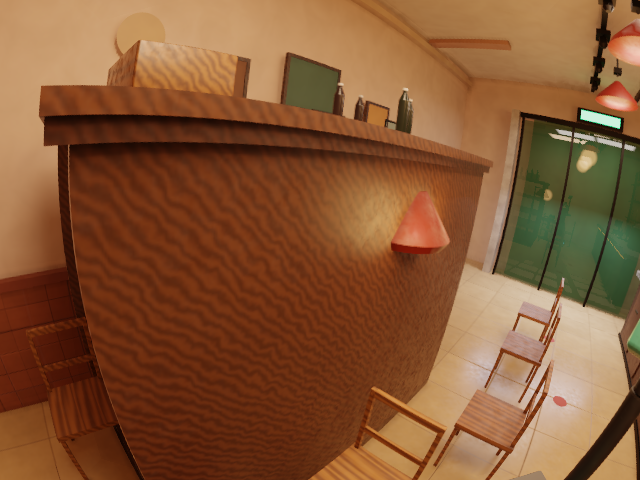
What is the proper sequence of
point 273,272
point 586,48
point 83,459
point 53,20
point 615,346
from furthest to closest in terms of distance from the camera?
point 615,346 > point 586,48 > point 83,459 > point 53,20 > point 273,272

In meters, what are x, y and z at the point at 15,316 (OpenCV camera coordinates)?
(-2.149, 0.540, 1.517)

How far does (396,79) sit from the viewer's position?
414.4cm

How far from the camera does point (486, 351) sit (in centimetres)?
334.7

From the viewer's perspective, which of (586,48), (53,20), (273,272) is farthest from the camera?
(586,48)

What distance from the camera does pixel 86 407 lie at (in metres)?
1.400

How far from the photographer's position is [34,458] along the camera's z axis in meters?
1.232

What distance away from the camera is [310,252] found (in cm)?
100.2

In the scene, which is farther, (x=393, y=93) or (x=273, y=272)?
(x=393, y=93)

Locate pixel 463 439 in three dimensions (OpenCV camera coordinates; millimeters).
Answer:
(1161, 1615, 2094)

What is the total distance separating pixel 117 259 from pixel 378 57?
4.157 metres

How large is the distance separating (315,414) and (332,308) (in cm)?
58.0

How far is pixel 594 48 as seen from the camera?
268.2 centimetres

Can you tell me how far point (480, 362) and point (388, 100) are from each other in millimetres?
3556

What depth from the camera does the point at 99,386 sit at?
62.77 inches

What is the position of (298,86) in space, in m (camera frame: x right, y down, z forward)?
(-0.207, -1.477, 2.872)

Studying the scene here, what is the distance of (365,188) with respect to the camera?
1123mm

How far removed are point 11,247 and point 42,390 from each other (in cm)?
118.3

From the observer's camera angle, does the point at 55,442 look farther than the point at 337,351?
Yes

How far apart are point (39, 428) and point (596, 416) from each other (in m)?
5.002

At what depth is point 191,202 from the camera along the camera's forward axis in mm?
664

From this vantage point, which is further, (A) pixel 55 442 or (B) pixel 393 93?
(B) pixel 393 93

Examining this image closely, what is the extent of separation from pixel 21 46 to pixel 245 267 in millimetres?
2191
